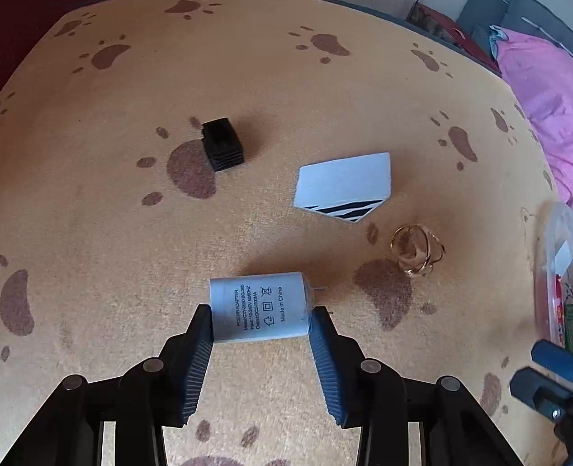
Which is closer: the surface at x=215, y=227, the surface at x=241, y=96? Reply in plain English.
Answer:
The closer one is the surface at x=215, y=227.
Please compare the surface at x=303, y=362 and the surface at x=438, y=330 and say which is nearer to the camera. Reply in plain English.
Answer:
The surface at x=303, y=362, I think.
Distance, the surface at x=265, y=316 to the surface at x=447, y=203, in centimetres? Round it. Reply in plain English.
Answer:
The distance is about 17 cm.
